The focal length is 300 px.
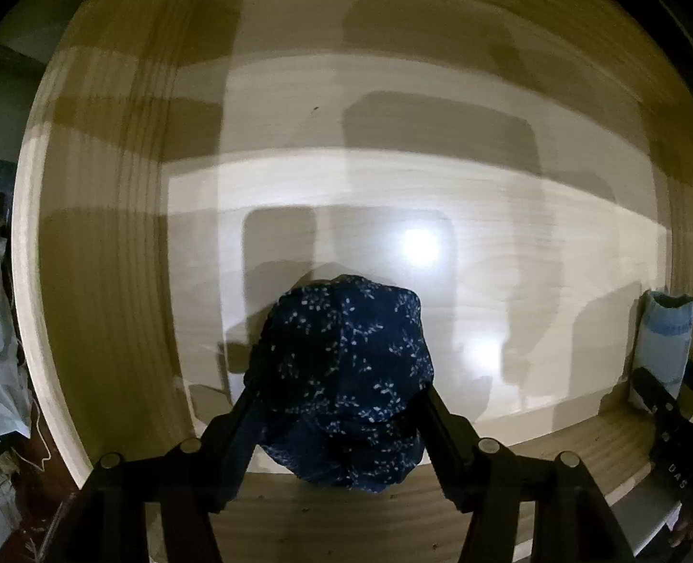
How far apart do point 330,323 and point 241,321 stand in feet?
0.13

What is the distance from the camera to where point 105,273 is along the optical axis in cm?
6.6

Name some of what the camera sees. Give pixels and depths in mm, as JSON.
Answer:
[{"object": "navy underwear", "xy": [344, 380], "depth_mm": 85}, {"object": "drawer", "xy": [104, 265], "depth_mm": 65}]

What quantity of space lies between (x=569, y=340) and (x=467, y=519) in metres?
0.11

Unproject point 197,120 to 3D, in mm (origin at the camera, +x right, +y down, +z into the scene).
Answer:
(-60, -68, 97)

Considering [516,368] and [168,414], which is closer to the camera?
[168,414]

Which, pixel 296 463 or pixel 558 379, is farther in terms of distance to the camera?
pixel 558 379

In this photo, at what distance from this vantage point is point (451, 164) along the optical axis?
0.11 meters

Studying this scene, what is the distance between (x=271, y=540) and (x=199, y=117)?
180mm

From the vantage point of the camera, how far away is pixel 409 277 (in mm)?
112

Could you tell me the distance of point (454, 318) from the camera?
0.12 meters

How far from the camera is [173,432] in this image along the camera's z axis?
97 mm

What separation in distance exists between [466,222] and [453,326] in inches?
1.69

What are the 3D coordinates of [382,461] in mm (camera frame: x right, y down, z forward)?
(13, 64, 91)

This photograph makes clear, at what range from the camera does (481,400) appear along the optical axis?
12.2 cm

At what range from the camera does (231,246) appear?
105mm

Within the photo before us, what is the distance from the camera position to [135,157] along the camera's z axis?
0.249ft
